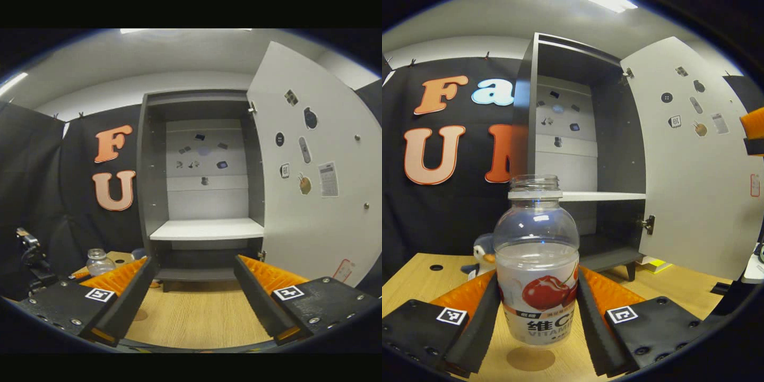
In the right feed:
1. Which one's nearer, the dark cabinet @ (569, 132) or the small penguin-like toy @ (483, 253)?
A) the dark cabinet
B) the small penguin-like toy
B)
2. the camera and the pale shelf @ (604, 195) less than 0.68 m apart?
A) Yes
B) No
A)
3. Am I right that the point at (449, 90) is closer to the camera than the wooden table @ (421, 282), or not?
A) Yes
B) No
B)
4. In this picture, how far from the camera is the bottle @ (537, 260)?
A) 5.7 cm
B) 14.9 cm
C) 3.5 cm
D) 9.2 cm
D)
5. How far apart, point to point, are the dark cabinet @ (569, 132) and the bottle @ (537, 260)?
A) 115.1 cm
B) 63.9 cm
B)
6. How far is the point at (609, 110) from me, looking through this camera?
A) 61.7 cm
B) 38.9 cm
A)
